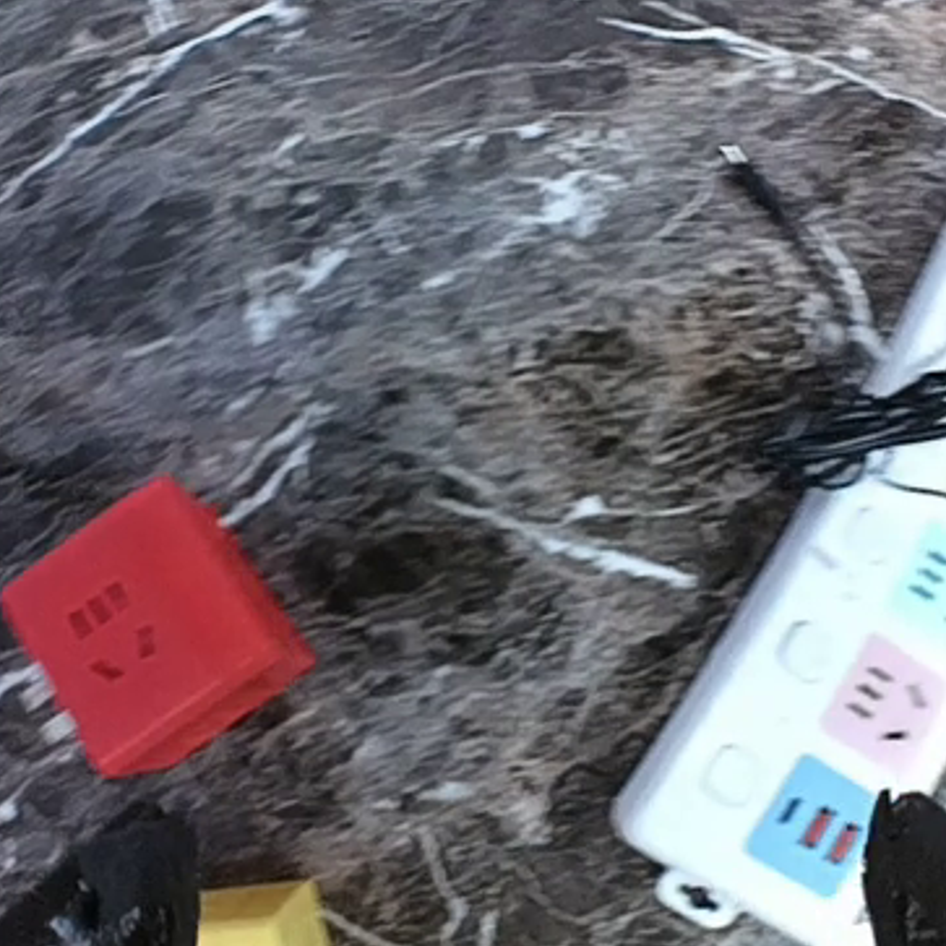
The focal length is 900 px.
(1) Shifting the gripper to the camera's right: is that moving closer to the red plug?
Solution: no
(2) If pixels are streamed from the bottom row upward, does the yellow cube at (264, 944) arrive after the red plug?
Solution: no
